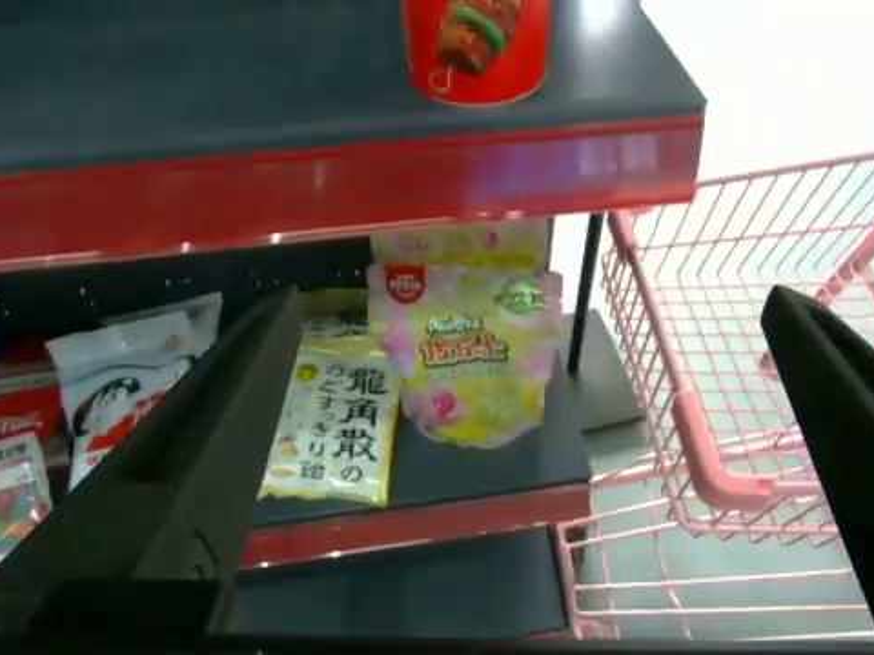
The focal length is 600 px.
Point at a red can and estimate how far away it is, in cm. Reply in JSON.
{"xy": [476, 39], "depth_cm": 24.0}
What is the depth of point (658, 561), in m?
1.02
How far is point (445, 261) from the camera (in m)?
0.56
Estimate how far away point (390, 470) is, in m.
0.61
